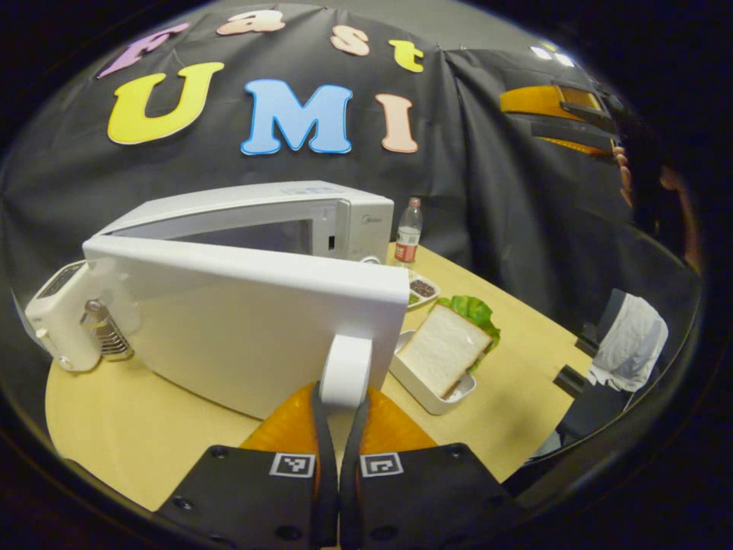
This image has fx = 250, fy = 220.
> Distance of the spot at pixel (372, 426) from camera < 2 in? Answer yes or no.
no
> How far does the spot at pixel (494, 291) lie from the point of view of this shot?
27.4 in
> Tell me the distance from the viewpoint to the spot at pixel (233, 262).
4.9 in
